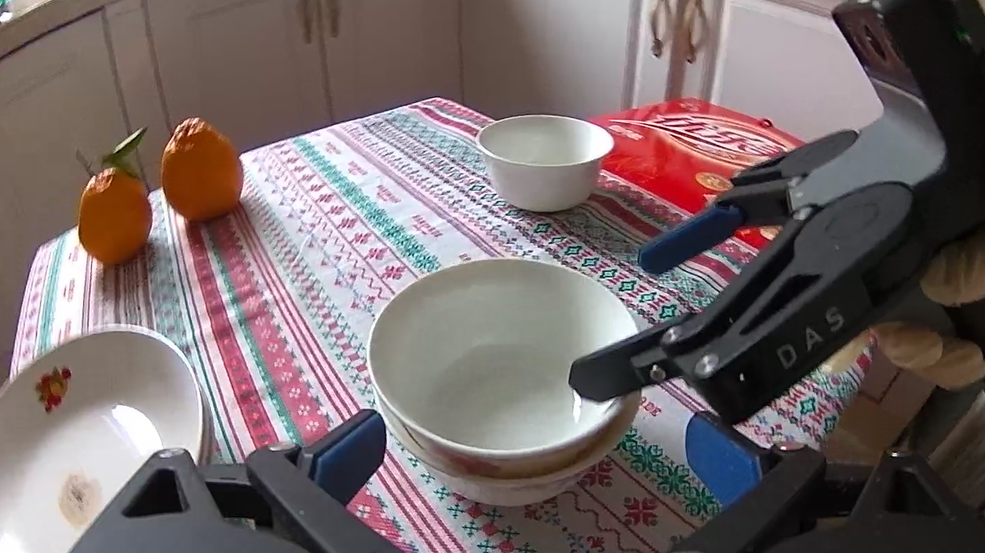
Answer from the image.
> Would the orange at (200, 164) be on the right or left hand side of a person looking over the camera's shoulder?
left
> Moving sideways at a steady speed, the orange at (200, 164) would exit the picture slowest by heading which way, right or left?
right
